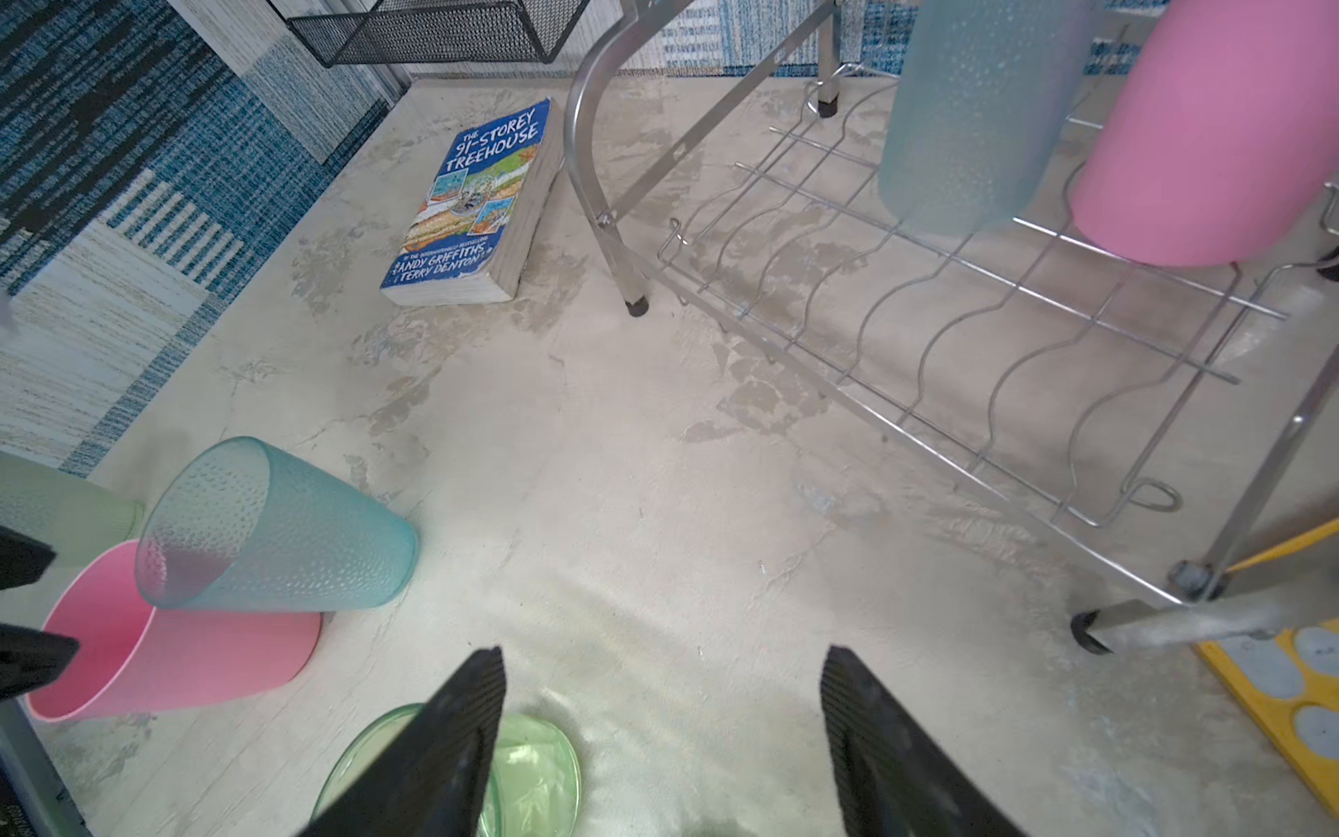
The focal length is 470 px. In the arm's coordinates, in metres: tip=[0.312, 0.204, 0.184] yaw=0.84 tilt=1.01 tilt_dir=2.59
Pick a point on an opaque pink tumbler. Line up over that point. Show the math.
Opaque pink tumbler: at (1215, 152)
Going straight down, the gripper lands at: (751, 693)
Gap right in the picture ≈ 0.203 m
Gap up in the picture ≈ 0.163 m
Picture right, in the arm's axes = (cos(yaw), sin(yaw)) = (cos(0.84), sin(0.84)) = (0.667, 0.745)
Picture up, in the arm's axes = (-sin(yaw), cos(yaw)) = (-0.745, 0.667)
Move = gap right · picture right + gap up · picture up = 0.203 · (0.667, 0.745) + 0.163 · (-0.745, 0.667) = (0.014, 0.260) m
Goal = tip + move = (0.312, 0.204) + (0.014, 0.260) = (0.326, 0.464) m
Distance to move = √(0.014² + 0.260²) = 0.260 m
Lined up already (within 0.02 m)? 0.260 ≥ 0.02, so no
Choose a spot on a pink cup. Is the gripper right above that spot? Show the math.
Pink cup: at (155, 658)
Going straight down, the gripper lands at: (751, 693)
Gap right in the picture ≈ -0.276 m
Gap up in the picture ≈ 0.016 m
Picture right, in the arm's axes = (cos(yaw), sin(yaw)) = (cos(0.84), sin(0.84)) = (0.667, 0.745)
Picture up, in the arm's axes = (-sin(yaw), cos(yaw)) = (-0.745, 0.667)
Move = gap right · picture right + gap up · picture up = -0.276 · (0.667, 0.745) + 0.016 · (-0.745, 0.667) = (-0.196, -0.195) m
Goal = tip + move = (0.312, 0.204) + (-0.196, -0.195) = (0.116, 0.009) m
Distance to move = √((-0.196)² + (-0.195)²) = 0.276 m
Lined up (within 0.02 m)? 0.276 ≥ 0.02, so no
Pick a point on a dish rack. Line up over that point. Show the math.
Dish rack: at (806, 184)
Going straight down, the gripper lands at: (751, 693)
Gap right in the picture ≈ 0.077 m
Gap up in the picture ≈ 0.325 m
Picture right, in the arm's axes = (cos(yaw), sin(yaw)) = (cos(0.84), sin(0.84)) = (0.667, 0.745)
Picture up, in the arm's axes = (-sin(yaw), cos(yaw)) = (-0.745, 0.667)
Move = gap right · picture right + gap up · picture up = 0.077 · (0.667, 0.745) + 0.325 · (-0.745, 0.667) = (-0.191, 0.274) m
Goal = tip + move = (0.312, 0.204) + (-0.191, 0.274) = (0.121, 0.478) m
Distance to move = √((-0.191)² + 0.274²) = 0.334 m
Lined up already (within 0.02 m)? 0.334 ≥ 0.02, so no
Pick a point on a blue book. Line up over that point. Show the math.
Blue book: at (457, 263)
Going straight down, the gripper lands at: (751, 693)
Gap right in the picture ≈ -0.209 m
Gap up in the picture ≈ 0.295 m
Picture right, in the arm's axes = (cos(yaw), sin(yaw)) = (cos(0.84), sin(0.84)) = (0.667, 0.745)
Picture up, in the arm's axes = (-sin(yaw), cos(yaw)) = (-0.745, 0.667)
Move = gap right · picture right + gap up · picture up = -0.209 · (0.667, 0.745) + 0.295 · (-0.745, 0.667) = (-0.359, 0.041) m
Goal = tip + move = (0.312, 0.204) + (-0.359, 0.041) = (-0.047, 0.245) m
Distance to move = √((-0.359)² + 0.041²) = 0.361 m
Lined up already (within 0.02 m)? 0.361 ≥ 0.02, so no
